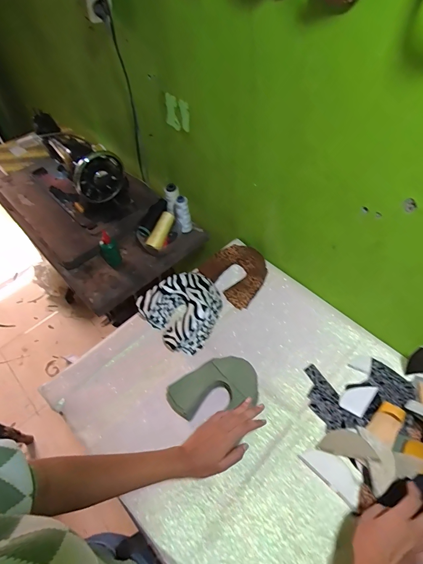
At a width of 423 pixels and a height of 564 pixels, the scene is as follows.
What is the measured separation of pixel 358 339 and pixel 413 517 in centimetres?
35.5

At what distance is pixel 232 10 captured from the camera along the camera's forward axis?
0.54 meters

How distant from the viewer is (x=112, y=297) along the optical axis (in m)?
0.86

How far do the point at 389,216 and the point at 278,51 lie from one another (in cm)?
33.3

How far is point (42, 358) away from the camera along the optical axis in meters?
1.51

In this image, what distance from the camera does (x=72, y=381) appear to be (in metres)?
0.70

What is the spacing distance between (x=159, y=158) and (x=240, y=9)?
56.5cm

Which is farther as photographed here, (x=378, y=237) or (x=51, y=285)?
(x=51, y=285)

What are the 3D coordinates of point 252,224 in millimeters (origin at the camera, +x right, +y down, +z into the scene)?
(109, -152, 877)

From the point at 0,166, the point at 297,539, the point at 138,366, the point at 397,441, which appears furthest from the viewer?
the point at 0,166

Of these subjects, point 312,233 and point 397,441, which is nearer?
point 397,441

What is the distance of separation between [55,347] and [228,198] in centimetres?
111.9

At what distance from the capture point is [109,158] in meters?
0.85

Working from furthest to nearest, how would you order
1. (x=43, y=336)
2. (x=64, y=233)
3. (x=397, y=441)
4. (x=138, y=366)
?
(x=43, y=336) > (x=64, y=233) > (x=138, y=366) > (x=397, y=441)

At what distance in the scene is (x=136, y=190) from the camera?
105.0 centimetres

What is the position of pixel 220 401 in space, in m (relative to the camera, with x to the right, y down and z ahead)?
(0.018, 0.248, 0.689)

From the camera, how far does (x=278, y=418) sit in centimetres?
66.1

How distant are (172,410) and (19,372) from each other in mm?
1099

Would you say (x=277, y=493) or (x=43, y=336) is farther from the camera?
(x=43, y=336)

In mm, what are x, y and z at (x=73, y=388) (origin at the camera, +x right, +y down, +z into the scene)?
(-289, 224, 694)

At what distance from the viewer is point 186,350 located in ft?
2.45

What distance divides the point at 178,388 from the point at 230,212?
0.48 m

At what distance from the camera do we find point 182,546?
0.54 meters
